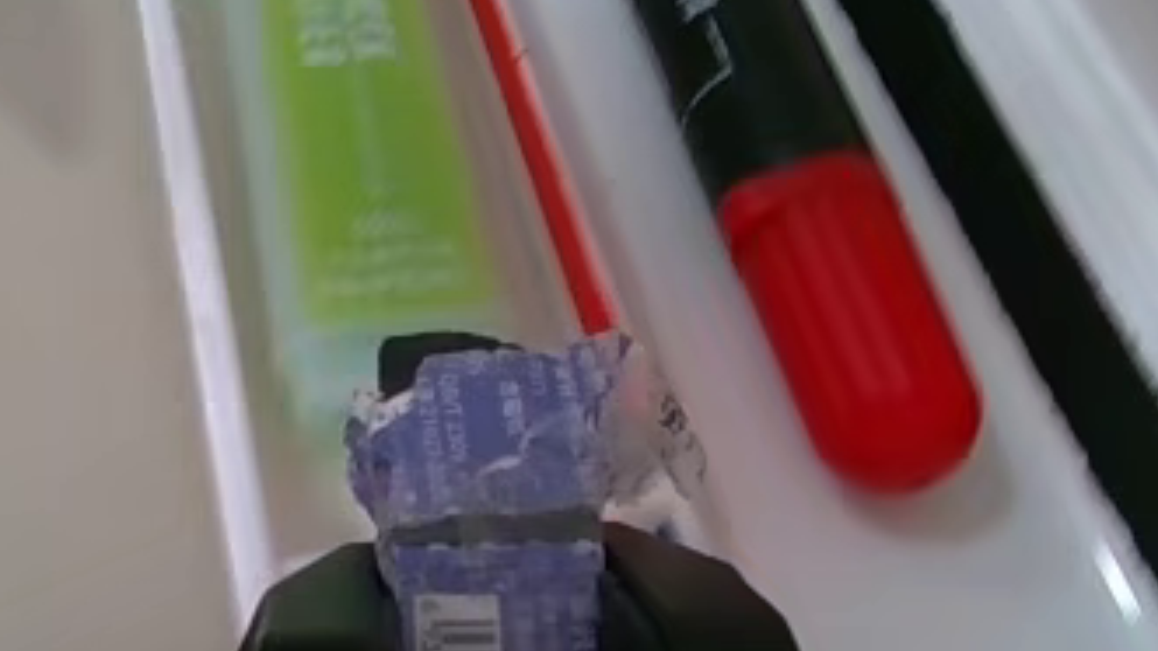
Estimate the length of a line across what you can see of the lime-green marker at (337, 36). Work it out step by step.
Physical size: about 2.4 cm
Opposite edges: (227, 59), (429, 18)
Apparent size = sqrt((429 - 227)^2 + (59 - 18)^2) = 206 px
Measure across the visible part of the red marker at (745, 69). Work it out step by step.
Physical size: about 1.7 cm
Opposite edges: (672, 102), (816, 39)
Apparent size = sqrt((816 - 672)^2 + (102 - 39)^2) = 157 px
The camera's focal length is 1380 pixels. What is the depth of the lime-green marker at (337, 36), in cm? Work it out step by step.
Depth = focal length * physical size / apparent size = 1380 * 2.4 / 206 = 16.1 cm
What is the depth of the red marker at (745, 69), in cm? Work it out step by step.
Depth = focal length * physical size / apparent size = 1380 * 1.7 / 157 = 14.9 cm
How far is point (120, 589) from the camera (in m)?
0.141
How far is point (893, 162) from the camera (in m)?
0.161
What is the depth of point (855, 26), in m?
0.168
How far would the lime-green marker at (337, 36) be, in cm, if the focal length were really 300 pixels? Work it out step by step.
Depth = focal length * physical size / apparent size = 300 * 2.4 / 206 = 3.5 cm
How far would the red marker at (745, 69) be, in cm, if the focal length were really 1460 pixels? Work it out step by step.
Depth = focal length * physical size / apparent size = 1460 * 1.7 / 157 = 15.8 cm
